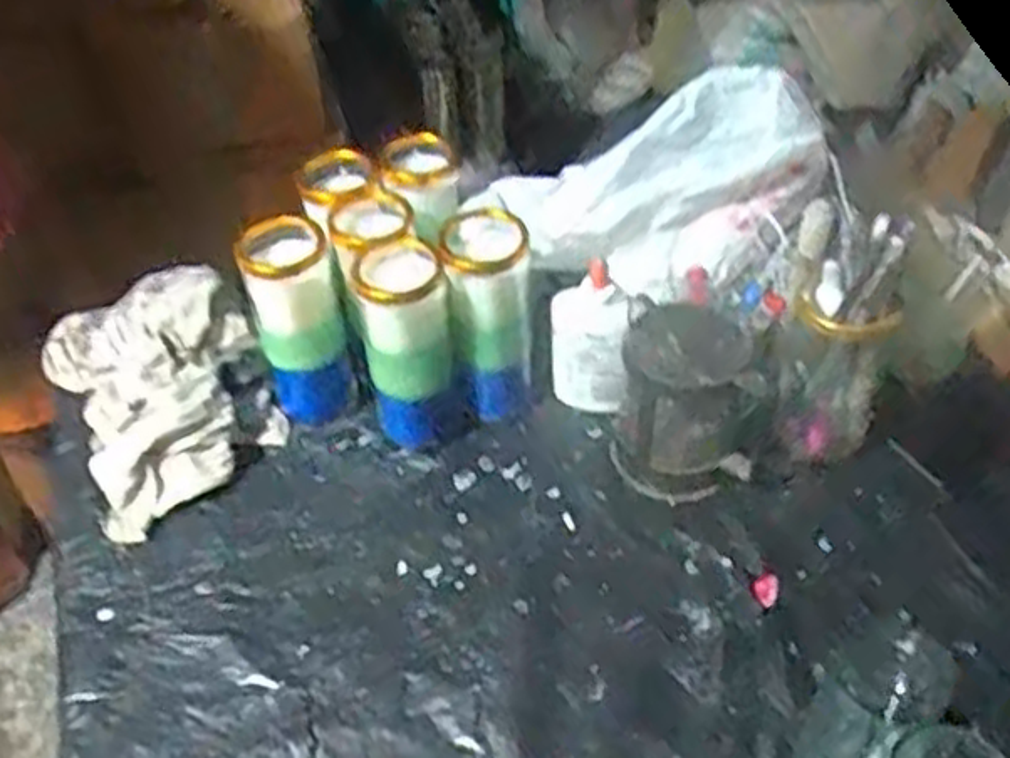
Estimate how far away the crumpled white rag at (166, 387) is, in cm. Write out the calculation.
Opposite edges: (140, 278), (222, 486)
Actual size ≈ 20.2 cm
Size in the image = √((222 − 140)² + (486 − 278)²) = 224 px
Focal length ≈ 1030 px
Depth = focal length × actual size / size in the image = 1030 × 20.2 / 224 = 92.9 cm
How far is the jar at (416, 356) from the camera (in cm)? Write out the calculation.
Opposite edges: (389, 242), (435, 445)
Actual size ≈ 17.5 cm
Size in the image = √((435 − 389)² + (445 − 242)²) = 208 px
Depth = focal length × actual size / size in the image = 1030 × 17.5 / 208 = 86.7 cm
